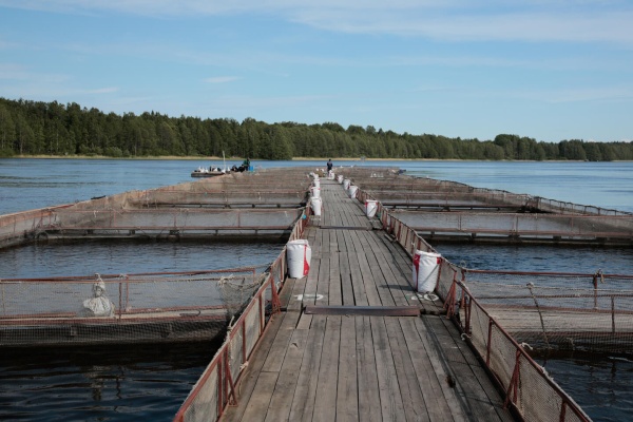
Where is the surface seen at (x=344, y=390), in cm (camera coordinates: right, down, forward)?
(43, 279, 880)

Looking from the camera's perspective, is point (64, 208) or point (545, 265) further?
point (64, 208)

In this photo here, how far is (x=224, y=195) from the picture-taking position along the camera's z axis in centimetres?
5478

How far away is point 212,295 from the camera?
1656 centimetres

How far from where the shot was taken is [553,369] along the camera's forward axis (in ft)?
46.9

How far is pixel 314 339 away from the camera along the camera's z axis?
36.7 feet

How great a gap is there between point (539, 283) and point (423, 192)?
122 feet

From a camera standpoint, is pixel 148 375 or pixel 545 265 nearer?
pixel 148 375

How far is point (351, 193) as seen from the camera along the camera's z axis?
150 feet

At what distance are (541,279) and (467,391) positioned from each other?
16582 mm

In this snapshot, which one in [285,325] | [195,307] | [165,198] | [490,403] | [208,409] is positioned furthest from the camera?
[165,198]

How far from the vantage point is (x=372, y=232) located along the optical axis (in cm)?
2656

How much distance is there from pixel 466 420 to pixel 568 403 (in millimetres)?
1971

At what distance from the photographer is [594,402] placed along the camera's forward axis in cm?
1280

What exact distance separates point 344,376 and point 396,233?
1522 cm

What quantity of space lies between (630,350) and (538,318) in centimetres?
240

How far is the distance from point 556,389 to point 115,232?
3265 centimetres

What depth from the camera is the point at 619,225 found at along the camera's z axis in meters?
35.3

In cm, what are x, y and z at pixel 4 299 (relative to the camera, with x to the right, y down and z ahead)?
(-820, 232, 1491)

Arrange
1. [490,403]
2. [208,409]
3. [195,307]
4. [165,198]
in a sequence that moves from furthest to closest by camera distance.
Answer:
[165,198] > [195,307] > [490,403] > [208,409]

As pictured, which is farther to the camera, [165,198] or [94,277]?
[165,198]

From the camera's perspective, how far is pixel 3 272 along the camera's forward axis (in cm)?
2625

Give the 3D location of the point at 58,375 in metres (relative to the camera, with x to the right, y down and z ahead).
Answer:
(-6.25, 3.98, 13.75)
